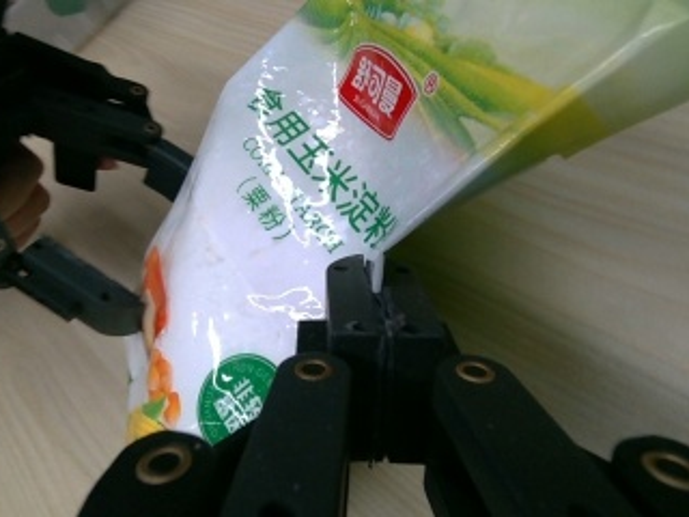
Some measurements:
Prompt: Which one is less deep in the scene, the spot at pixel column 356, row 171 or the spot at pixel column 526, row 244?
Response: spot at pixel column 356, row 171

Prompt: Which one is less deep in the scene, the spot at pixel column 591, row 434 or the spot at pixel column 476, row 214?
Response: spot at pixel column 591, row 434

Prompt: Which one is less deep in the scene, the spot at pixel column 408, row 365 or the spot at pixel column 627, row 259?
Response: spot at pixel column 408, row 365

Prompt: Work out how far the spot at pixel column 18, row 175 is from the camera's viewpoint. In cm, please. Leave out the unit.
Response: 19.0

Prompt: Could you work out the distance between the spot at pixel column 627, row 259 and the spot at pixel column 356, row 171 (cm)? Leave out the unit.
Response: 10.8

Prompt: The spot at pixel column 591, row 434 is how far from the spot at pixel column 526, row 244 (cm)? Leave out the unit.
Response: 6.6

